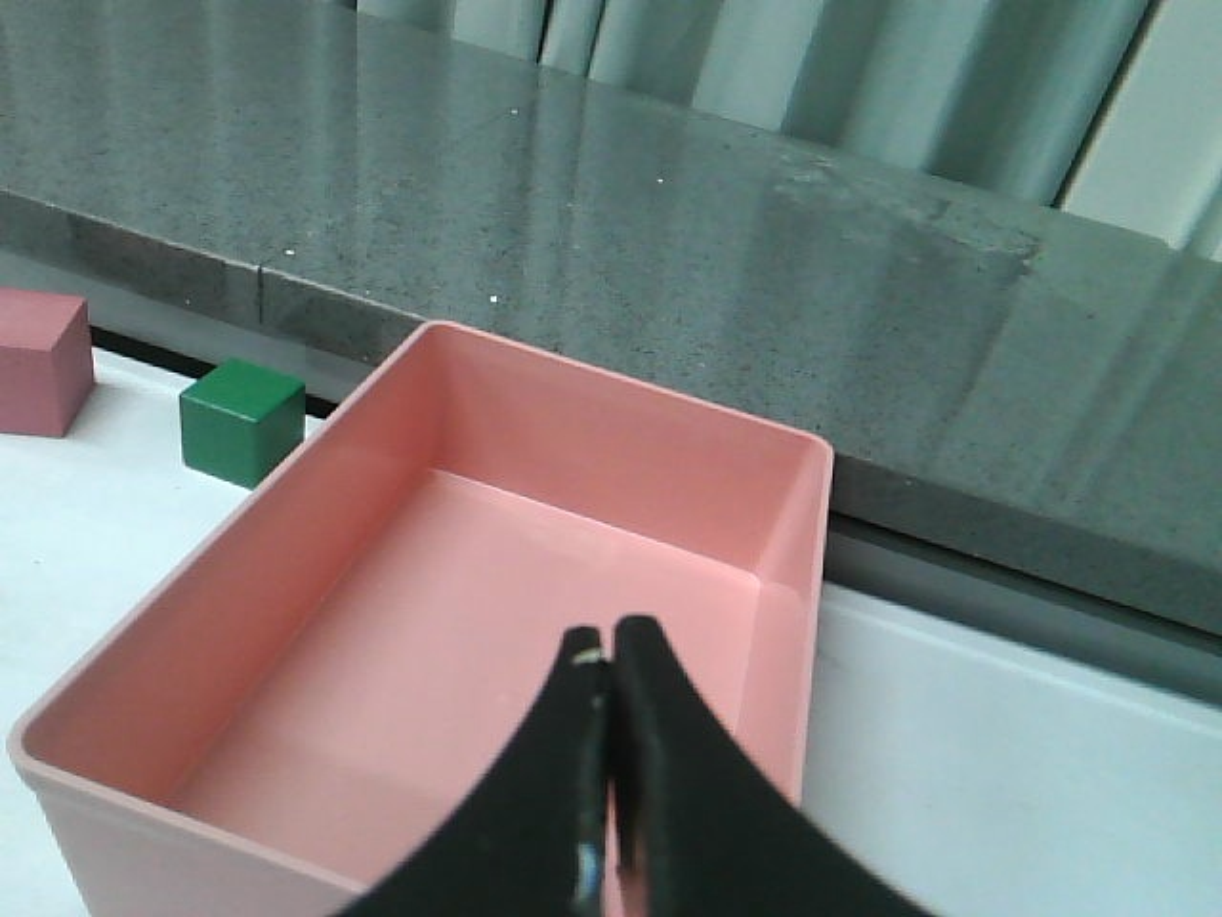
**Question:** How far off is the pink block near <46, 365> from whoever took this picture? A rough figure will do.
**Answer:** 51 centimeters

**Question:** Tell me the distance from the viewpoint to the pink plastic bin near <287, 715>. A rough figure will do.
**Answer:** 41 centimeters

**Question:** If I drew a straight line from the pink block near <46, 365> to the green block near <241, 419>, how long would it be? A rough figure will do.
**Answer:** 11 centimeters

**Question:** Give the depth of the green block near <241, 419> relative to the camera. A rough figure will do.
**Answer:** 51 centimeters

